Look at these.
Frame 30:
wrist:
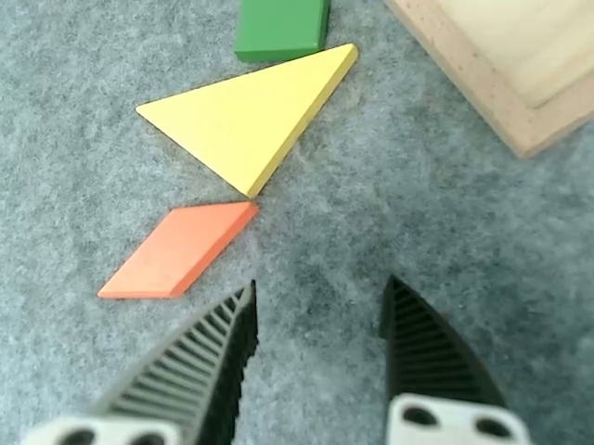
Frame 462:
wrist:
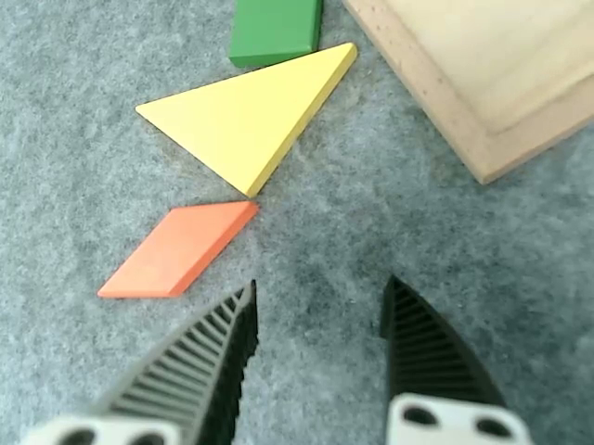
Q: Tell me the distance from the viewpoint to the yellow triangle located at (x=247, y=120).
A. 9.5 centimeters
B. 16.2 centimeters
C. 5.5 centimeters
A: B.
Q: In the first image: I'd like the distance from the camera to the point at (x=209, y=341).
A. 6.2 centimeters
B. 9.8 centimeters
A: B.
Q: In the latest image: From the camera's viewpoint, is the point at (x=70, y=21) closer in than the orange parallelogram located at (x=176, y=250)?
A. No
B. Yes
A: A.
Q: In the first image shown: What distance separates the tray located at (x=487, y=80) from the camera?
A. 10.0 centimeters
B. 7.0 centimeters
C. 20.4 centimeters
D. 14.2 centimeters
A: D.
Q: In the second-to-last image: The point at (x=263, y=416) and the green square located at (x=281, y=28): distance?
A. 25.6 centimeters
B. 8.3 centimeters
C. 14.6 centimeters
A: C.
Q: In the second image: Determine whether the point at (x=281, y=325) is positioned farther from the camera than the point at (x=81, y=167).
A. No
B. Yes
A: A.
